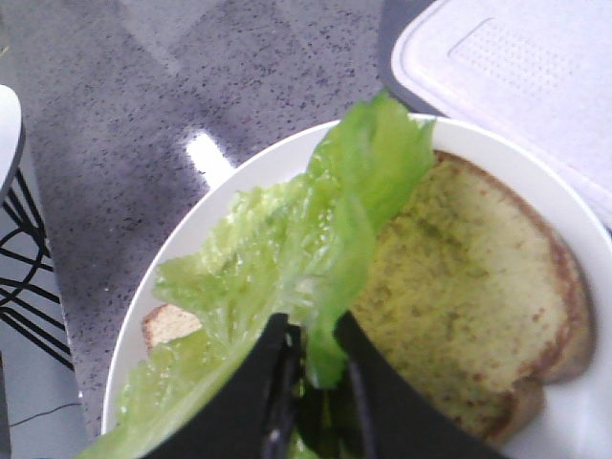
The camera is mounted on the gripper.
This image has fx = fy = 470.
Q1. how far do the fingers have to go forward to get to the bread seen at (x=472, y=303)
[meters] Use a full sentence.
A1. In the pointing direction, the distance still to close between the jaws and the bread seen at (x=472, y=303) is 0.023m.

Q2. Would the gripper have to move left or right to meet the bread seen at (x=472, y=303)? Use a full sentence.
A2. From the hand's current position, the bread seen at (x=472, y=303) is to the right.

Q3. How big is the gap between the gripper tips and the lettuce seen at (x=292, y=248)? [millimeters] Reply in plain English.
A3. Straight-line range from the fingertips to the lettuce seen at (x=292, y=248): 27mm.

